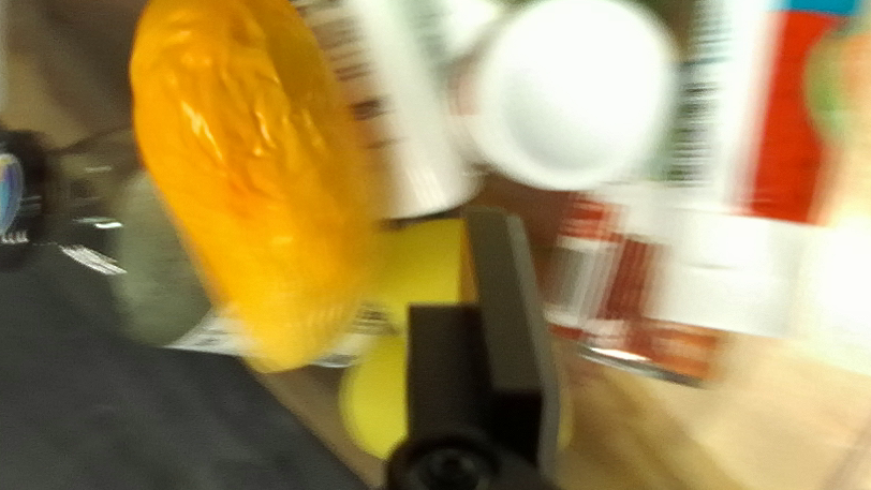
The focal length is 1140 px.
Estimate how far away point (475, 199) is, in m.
0.358
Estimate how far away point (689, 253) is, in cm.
27.6
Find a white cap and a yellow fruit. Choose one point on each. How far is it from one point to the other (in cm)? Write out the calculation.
White cap: at (565, 86), depth ≈ 27.7 cm
Yellow fruit: at (244, 122), depth ≈ 30.2 cm
Offset in the image plane ≈ 8.1 cm
Depth offset = 30.2 - 27.7 = 2.5 cm
Total distance = √(offset in the image plane² + depth offset²) = √(8.1² + 2.5²) = 8.5 cm
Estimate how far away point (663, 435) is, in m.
0.503
